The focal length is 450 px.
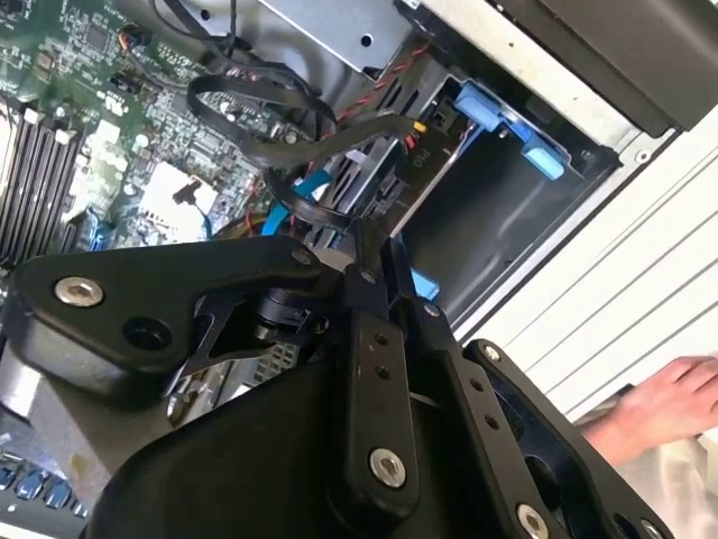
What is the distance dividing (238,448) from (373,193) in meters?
0.135

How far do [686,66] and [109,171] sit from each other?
1.100 feet

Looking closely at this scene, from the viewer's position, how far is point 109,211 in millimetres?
335

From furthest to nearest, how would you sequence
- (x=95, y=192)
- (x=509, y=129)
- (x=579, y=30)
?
(x=95, y=192) > (x=509, y=129) > (x=579, y=30)

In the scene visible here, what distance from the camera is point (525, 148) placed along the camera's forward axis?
164mm

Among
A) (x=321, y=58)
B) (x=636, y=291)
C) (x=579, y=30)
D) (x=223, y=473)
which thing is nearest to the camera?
(x=223, y=473)

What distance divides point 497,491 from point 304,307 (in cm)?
5.9

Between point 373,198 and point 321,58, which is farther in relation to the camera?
point 321,58

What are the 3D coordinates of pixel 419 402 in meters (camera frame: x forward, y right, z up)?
(0.094, 0.013, -0.029)

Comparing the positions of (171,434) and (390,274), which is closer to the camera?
(171,434)

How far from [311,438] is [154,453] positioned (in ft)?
0.081

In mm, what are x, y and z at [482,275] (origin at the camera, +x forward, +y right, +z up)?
(204, 58, -4)

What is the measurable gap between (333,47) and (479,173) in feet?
0.367

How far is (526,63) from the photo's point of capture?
0.138 m

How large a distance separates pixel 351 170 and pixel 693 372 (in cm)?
53.2

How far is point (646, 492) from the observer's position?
2.137 feet

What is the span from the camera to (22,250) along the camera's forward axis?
355 mm

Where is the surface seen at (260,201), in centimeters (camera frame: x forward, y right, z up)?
(32.7, -7.1, 4.8)

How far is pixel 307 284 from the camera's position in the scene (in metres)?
0.110

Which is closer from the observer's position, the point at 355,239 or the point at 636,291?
the point at 355,239

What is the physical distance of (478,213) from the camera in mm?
240

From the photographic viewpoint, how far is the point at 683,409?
1.728 feet

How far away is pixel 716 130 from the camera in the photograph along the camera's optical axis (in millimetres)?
300
